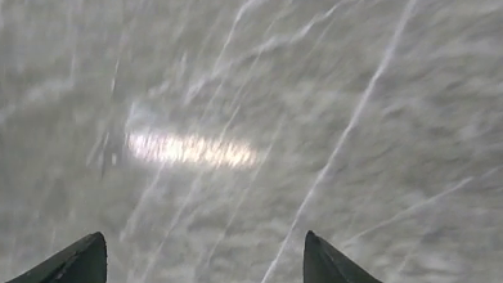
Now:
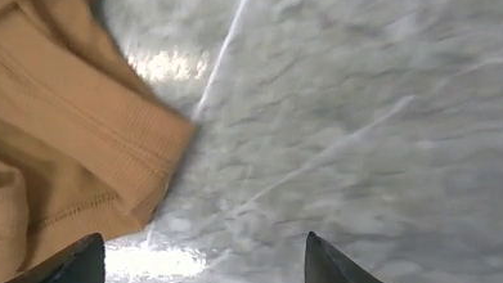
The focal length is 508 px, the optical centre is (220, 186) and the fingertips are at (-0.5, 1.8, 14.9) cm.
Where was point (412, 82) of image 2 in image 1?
[472, 168]
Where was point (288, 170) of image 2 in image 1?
[382, 219]
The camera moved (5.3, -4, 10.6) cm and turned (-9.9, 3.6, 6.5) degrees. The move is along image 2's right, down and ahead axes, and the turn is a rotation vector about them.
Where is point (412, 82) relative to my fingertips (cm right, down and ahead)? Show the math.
Match in image 1: (472, 168)
Lens distortion: small
Without the rotation = (472, 168) rotated by (9.9, -3.6, -6.5) degrees = (431, 54)
Shift in y = 54 - 82 = -28 px
Pixels from centre = 54 - 186 = -132 px
Depth = (focal length × move down - pixels from centre × move ahead) / shift = (508 × (-4) - (-132) × 10.6) / (-28) = (-2032 - (-1399.2)) / (-28) = -632.8 / (-28) = 22.6 cm
Right of the camera = (x - centre x) × depth / focal length = (412 - 220) × 22.6 / 508 = 8.5 cm
Down from the camera = (y - centre y) × depth / focal length = (82 - 186) × 22.6 / 508 = -4.6 cm
From the fingertips = (right, down, depth) - fingertips = (8.5, -4.6, 22.6) - (-0.5, 1.8, 14.9) = (9.0, -6.4, 7.7) cm
Between the fingers? no
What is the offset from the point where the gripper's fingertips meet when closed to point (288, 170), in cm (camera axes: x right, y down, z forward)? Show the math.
Match in image 1: (382, 219)
Lens distortion: small
Without the rotation = (382, 219) rotated by (9.9, -3.6, -6.5) degrees = (346, 115)
Shift in x = 346 - 288 = 58 px
Pixels from centre = 346 - 220 = 126 px
Depth = (focal length × move right - pixels from centre × move ahead) / shift = (508 × 5.3 - 126 × 10.6) / 58 = (2692.4 - 1335.6) / 58 = 1356.8 / 58 = 23.4 cm
Right of the camera = (x - centre x) × depth / focal length = (288 - 220) × 23.4 / 508 = 3.1 cm
Down from the camera = (y - centre y) × depth / focal length = (170 - 186) × 23.4 / 508 = -0.7 cm
From the fingertips = (right, down, depth) - fingertips = (3.1, -0.7, 23.4) - (-0.5, 1.8, 14.9) = (3.6, -2.5, 8.5) cm
Between the fingers? no
